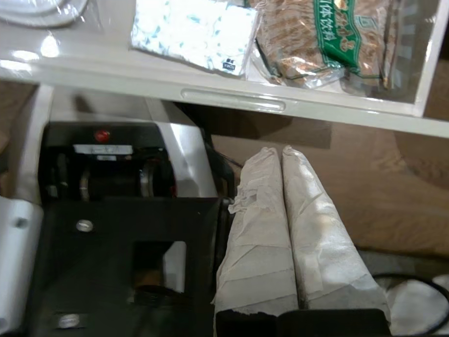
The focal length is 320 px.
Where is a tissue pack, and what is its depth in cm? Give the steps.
Location: (193, 28)
Opposite edges: (134, 18), (251, 43)
Apparent size = √((251 − 134)² + (43 − 18)²) = 120 px
Physical size ≈ 18.7 cm
Depth = focal length × physical size / apparent size = 320 × 18.7 / 120 = 49.9 cm
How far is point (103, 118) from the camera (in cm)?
70.0
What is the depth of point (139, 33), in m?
0.494
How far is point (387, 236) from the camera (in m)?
1.064
